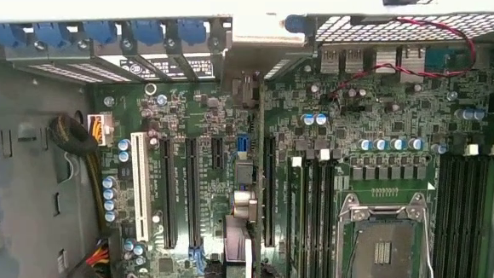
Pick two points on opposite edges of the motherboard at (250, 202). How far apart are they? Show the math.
Actual size ≈ 31.1 cm
Opposite edges: (105, 198), (486, 210)
Apparent size = √((486 − 105)² + (210 − 198)²) = 381 px
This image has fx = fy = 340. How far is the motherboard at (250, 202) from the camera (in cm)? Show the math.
Depth = focal length × actual size ÷ apparent size = 340 × 31.1 ÷ 381 = 27.8 cm
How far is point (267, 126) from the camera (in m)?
0.267
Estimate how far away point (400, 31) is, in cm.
19.8
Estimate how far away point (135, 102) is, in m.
0.264
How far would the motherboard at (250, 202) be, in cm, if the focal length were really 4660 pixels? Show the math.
Depth = focal length × actual size ÷ apparent size = 4660 × 31.1 ÷ 381 = 380.4 cm
